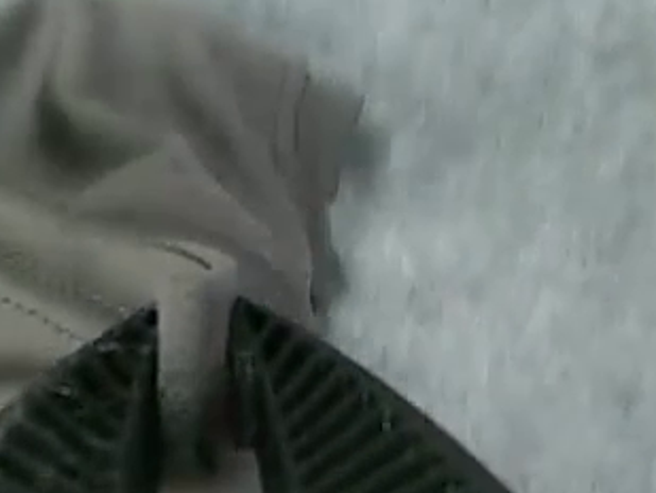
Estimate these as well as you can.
Does the gap between the lens and the spot at x=482, y=313 exceed 140 millimeters?
Yes
More than 200 millimeters between the camera and the spot at x=389, y=451?
No
How far from the camera would you say the spot at x=306, y=470 is (millimetres)?
The depth is 101 millimeters.
What's the depth to the spot at x=608, y=330 (millimetres)?
Maybe 297 millimeters.
What distance separates the spot at x=389, y=451 from the spot at x=536, y=477 (millimetres)?
About 206 millimeters apart.
How far do you reckon the spot at x=306, y=470 is from the spot at x=482, y=313 (millimetres)?
Looks like 197 millimeters.
